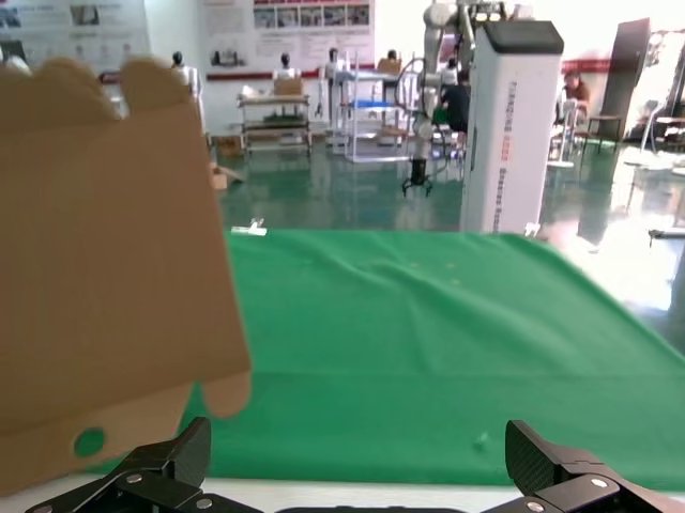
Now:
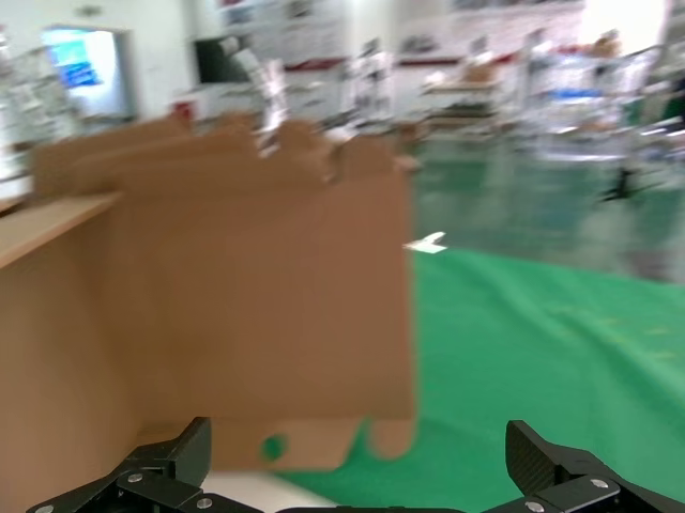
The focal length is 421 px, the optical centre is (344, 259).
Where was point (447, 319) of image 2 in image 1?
[277, 289]
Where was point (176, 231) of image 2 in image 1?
out of view
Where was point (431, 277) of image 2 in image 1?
[259, 259]
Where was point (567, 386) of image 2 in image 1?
[388, 319]
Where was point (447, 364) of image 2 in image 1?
[280, 324]
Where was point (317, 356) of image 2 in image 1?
[128, 320]
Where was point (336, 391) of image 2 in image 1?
[158, 357]
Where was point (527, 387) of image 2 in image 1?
[354, 327]
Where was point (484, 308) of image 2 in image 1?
[311, 275]
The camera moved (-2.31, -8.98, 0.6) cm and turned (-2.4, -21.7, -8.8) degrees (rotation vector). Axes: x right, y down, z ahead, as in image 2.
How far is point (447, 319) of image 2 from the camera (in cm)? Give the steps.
Match in image 1: (277, 289)
Lens distortion: small
With the camera's turn undone = (277, 289) rotated by (2.4, 21.7, 8.8) degrees = (435, 273)
Disparity in y = 273 - 319 = -46 px
Pixels from centre = 273 - 259 = 14 px
Depth = (focal length * move down - pixels from centre * move ahead) / disparity = (421 * (-8.98) - 14 * 0.6) / (-46) = (-3780.58 - 8.4) / (-46) = -3788.98 / (-46) = 82.4 cm
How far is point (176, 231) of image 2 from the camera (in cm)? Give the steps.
Match in image 1: out of view, so can't triangulate
Depth: about 42.1 cm
